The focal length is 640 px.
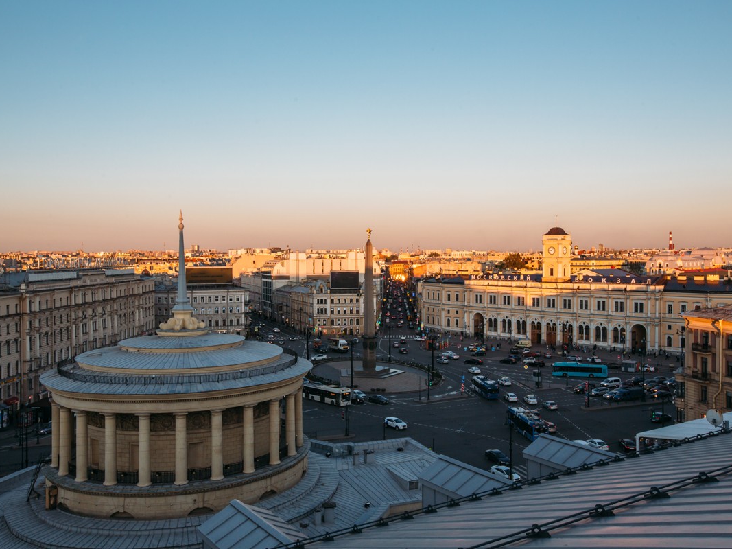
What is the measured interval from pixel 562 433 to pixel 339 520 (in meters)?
28.7

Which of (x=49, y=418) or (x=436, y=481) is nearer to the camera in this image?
(x=436, y=481)

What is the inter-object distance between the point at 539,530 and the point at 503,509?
3572 millimetres

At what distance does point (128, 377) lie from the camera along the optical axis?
26963 mm

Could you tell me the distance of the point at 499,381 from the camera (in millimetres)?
72321

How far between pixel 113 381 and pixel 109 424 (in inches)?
70.1

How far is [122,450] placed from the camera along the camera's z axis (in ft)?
89.6

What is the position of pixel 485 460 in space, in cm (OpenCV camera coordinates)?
(819, 1273, 4358)

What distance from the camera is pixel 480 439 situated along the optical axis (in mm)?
49256

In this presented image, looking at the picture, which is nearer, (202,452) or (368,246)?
(202,452)

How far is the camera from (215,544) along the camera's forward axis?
1582 centimetres

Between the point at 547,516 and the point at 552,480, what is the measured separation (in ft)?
17.5

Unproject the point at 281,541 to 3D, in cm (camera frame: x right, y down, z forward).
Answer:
(-191, 607, 1456)

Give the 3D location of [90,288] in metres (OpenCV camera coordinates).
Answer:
(-34.39, 1.77, 80.59)

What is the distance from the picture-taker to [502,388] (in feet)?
231

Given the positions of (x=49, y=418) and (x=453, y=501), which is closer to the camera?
(x=453, y=501)

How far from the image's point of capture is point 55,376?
28876 millimetres

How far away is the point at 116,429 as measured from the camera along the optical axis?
27.3m

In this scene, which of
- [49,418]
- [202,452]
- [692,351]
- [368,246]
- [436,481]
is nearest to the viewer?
[436,481]

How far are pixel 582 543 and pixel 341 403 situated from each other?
52.7 metres

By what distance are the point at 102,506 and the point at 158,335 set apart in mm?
9027

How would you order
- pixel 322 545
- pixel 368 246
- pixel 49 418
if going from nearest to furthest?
pixel 322 545
pixel 49 418
pixel 368 246

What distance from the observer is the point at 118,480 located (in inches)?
1063
